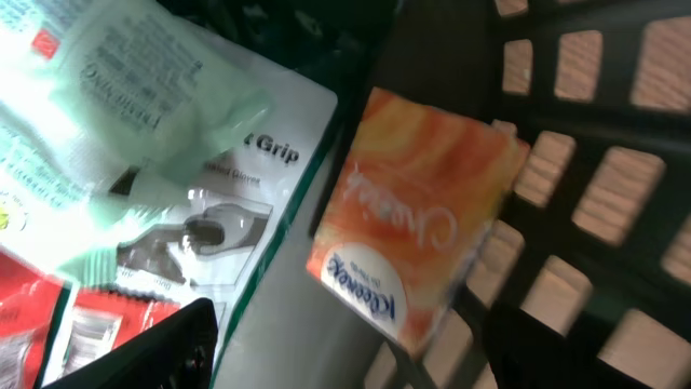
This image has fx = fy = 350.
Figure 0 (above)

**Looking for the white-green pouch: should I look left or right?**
left

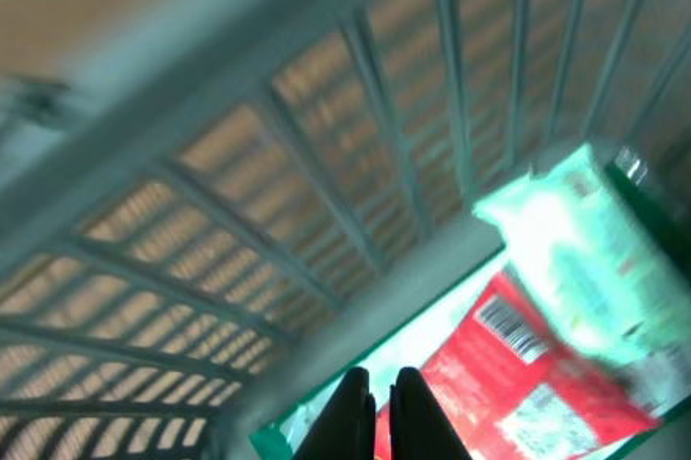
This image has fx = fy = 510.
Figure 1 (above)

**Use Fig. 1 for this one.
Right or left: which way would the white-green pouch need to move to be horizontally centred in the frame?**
left

